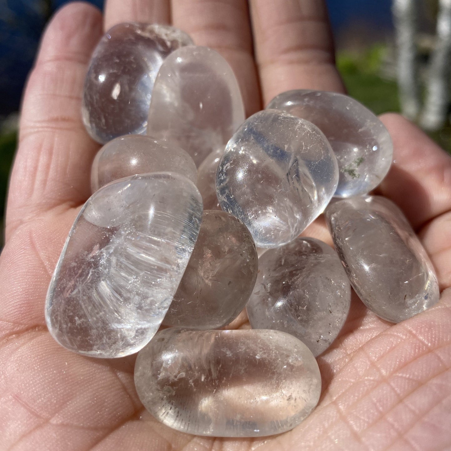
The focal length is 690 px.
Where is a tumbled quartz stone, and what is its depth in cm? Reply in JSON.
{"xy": [227, 381], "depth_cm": 14.0}
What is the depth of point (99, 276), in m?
0.14
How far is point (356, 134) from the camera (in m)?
0.17
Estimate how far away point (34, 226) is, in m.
0.17
